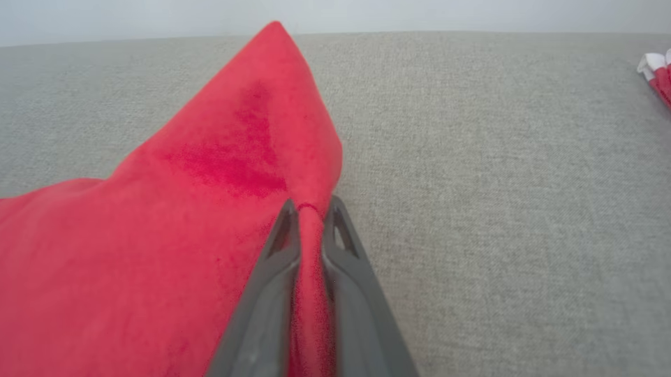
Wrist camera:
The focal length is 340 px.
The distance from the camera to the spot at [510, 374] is 5 in.
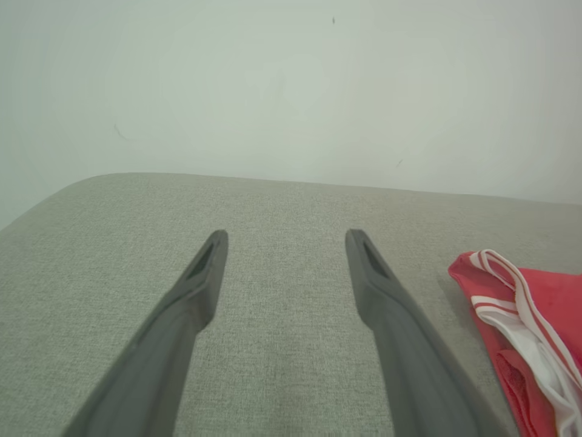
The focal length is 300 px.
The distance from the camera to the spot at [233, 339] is 8 in.
